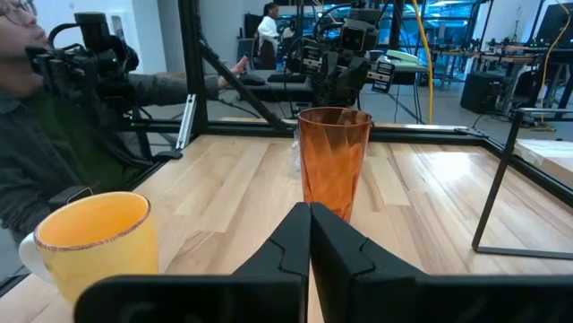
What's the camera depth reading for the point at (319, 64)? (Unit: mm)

556 millimetres

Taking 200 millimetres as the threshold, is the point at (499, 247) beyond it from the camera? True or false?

true

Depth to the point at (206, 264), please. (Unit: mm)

346 millimetres

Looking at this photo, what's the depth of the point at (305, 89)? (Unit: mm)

1064 millimetres

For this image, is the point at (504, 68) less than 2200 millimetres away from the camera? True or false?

false

